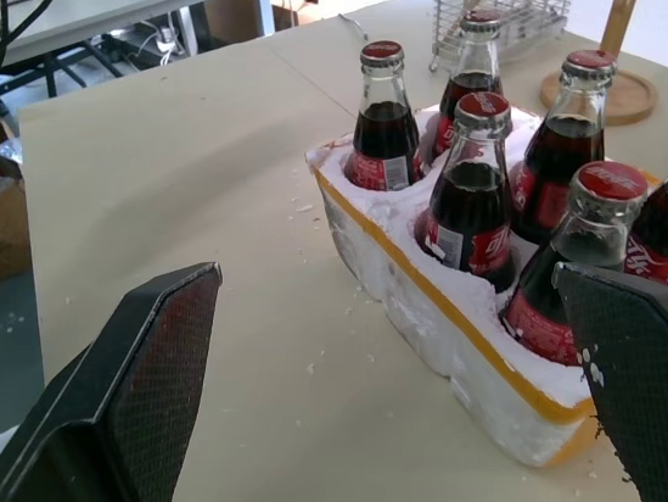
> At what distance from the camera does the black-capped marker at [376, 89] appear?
I can't find the black-capped marker in this picture.
